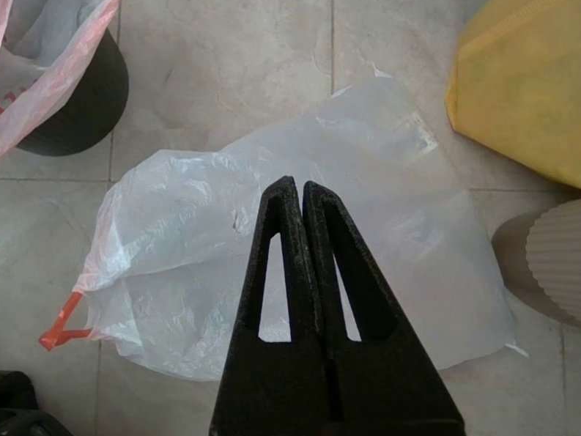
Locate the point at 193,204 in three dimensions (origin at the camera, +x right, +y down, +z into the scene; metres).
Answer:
(-0.086, -0.012, 0.403)

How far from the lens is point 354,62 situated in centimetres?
66.6

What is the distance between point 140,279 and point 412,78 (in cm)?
48.1

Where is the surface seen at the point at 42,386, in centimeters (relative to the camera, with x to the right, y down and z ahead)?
(-32.9, 22.2, 59.9)

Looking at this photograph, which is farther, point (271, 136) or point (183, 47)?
point (183, 47)

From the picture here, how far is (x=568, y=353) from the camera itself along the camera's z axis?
0.691m

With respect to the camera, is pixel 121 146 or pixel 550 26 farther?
pixel 121 146

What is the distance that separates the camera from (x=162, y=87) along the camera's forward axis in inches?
25.39

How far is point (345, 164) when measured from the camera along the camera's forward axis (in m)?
0.539

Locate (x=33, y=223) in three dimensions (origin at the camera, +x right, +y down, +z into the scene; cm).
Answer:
(-35.2, 0.8, 61.8)

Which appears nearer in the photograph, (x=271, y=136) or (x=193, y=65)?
(x=271, y=136)

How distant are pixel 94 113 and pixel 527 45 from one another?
1.660 ft

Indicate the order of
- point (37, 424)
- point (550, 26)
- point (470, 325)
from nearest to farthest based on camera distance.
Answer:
point (37, 424), point (550, 26), point (470, 325)

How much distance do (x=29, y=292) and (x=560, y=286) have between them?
0.659 metres

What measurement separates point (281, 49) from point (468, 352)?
1.556 feet

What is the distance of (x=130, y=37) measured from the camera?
2.127 ft

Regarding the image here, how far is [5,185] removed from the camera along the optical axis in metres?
0.620

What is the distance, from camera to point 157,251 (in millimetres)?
378

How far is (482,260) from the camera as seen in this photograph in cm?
62.3

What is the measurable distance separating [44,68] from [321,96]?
0.372 m

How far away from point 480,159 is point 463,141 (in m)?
0.037

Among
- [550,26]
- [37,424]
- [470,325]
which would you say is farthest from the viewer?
[470,325]

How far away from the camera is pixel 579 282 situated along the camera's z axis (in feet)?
1.678
